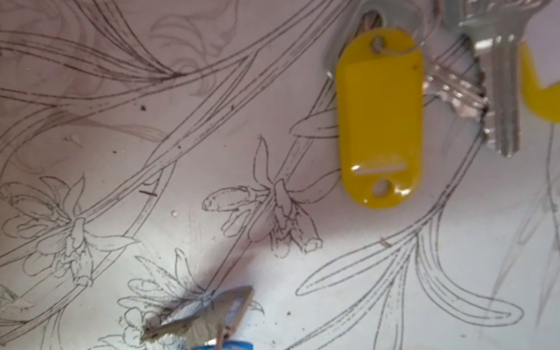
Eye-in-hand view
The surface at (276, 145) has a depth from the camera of one hundred fifteen millimetres.
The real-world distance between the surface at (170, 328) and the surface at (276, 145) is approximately seventy-eight millimetres.
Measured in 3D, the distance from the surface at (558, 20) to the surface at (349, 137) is fifty-six millimetres.
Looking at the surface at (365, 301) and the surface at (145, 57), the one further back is the surface at (365, 301).
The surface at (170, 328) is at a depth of one hundred thirty-four millimetres.
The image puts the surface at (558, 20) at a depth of one hundred six millimetres.
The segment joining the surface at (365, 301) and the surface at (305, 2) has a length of ninety-two millimetres.
